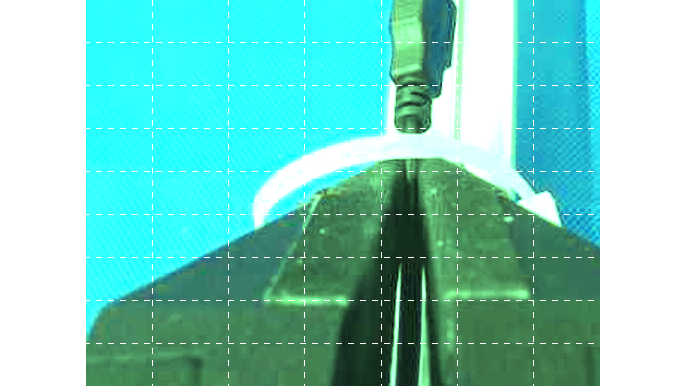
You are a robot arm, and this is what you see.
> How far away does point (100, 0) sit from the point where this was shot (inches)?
approximately 10.8 inches
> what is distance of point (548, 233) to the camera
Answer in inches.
approximately 4.1 inches
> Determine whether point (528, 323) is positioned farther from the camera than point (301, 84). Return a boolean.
false
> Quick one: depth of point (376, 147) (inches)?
approximately 6.9 inches
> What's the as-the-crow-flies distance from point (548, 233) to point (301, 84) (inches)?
approximately 6.3 inches
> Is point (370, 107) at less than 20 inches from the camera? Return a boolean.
true
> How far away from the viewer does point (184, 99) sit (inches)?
approximately 10.2 inches
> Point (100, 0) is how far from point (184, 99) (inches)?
approximately 1.6 inches
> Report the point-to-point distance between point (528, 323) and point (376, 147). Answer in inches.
approximately 3.8 inches
